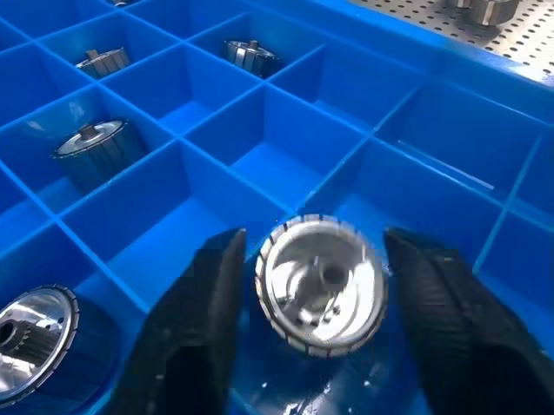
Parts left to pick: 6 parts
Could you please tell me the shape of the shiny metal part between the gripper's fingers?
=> It is cylindrical, with a round end facing the camera.
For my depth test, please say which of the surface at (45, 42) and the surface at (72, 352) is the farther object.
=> The surface at (45, 42).
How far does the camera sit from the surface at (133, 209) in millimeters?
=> 141 mm.
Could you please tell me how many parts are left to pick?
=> There are 6 parts left to pick.
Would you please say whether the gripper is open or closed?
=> Partly open
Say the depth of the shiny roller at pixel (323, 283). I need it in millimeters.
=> 96 mm.
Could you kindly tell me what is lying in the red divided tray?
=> The divided tray is actually blue, and it holds shiny metal cylindrical parts.
